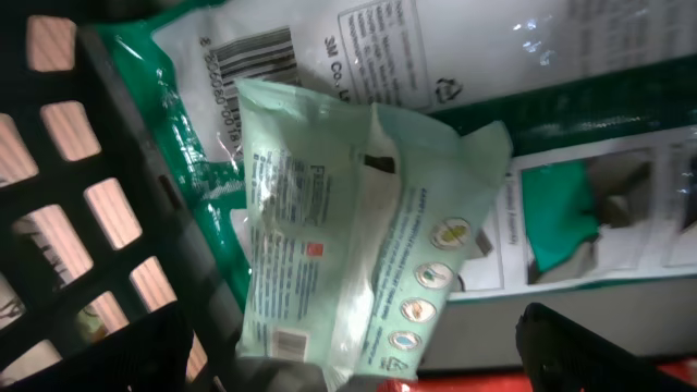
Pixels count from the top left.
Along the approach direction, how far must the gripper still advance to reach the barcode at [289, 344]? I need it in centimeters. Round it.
Around 4 centimeters to go.
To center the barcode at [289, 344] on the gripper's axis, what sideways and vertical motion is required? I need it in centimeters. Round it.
It's 3 centimeters to the left and 5 centimeters down in the gripper's frame.
